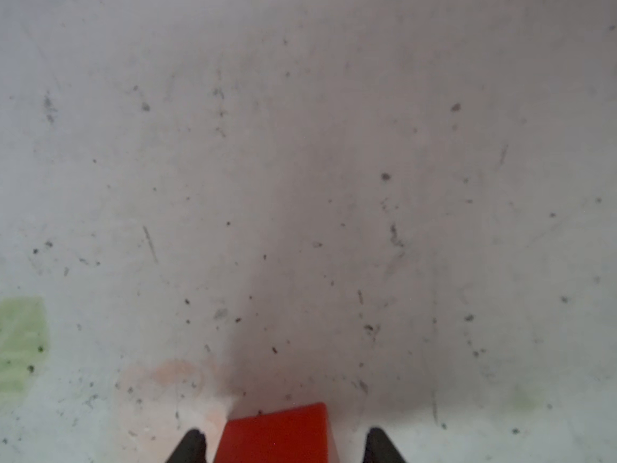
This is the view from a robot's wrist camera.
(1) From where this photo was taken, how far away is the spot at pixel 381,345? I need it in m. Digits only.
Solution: 0.105
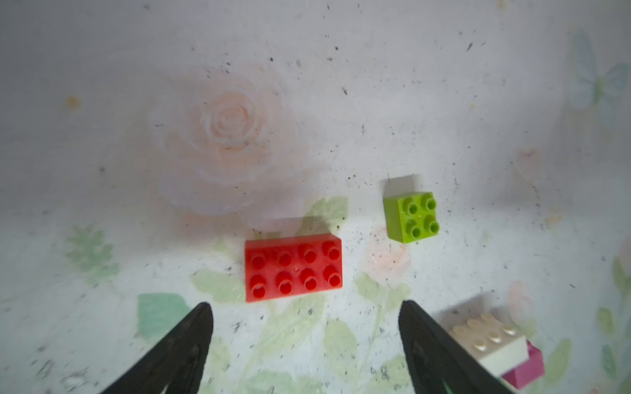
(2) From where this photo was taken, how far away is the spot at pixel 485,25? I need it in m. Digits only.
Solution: 0.211
